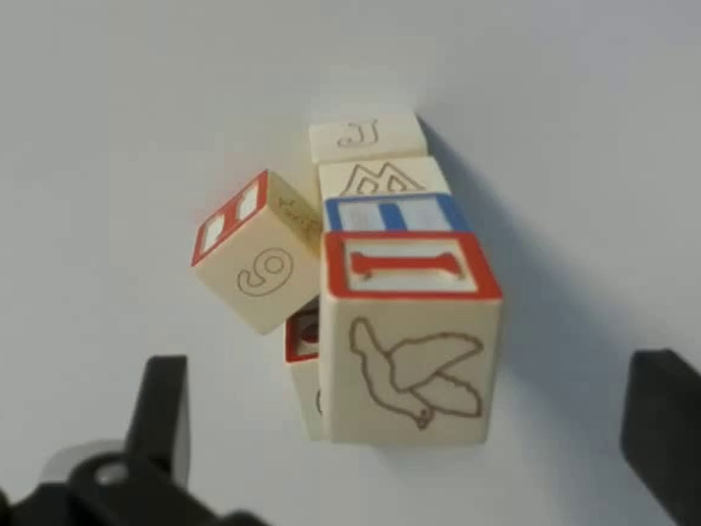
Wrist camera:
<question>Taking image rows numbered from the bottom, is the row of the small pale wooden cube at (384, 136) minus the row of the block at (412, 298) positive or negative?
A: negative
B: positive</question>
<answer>B: positive</answer>
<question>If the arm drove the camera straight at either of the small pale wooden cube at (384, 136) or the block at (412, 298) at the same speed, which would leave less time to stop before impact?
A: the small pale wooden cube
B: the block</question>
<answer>B: the block</answer>
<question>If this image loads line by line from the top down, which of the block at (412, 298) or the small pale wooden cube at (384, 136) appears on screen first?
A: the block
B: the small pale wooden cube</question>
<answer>B: the small pale wooden cube</answer>
